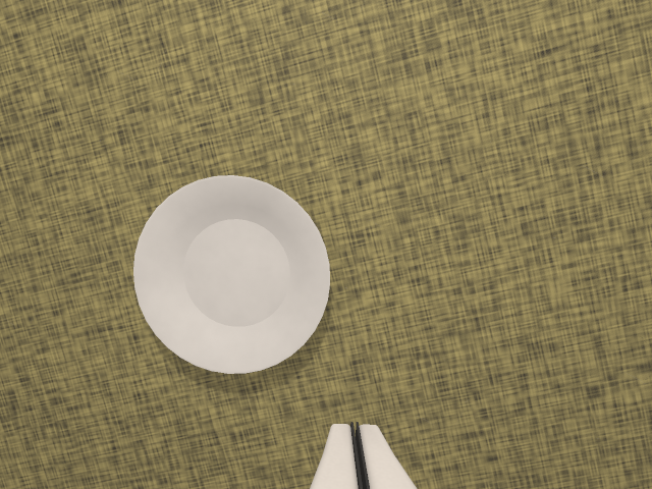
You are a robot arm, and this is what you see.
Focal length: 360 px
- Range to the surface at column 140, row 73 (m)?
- about 0.389 metres
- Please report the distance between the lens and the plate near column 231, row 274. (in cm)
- about 39.6 centimetres
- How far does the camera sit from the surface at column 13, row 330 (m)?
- about 0.423 metres
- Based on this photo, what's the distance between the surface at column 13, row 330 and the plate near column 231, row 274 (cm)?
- about 27.4 centimetres
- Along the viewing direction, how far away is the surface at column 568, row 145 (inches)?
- about 14.4 inches
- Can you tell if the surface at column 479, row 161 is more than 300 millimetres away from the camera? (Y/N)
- Y
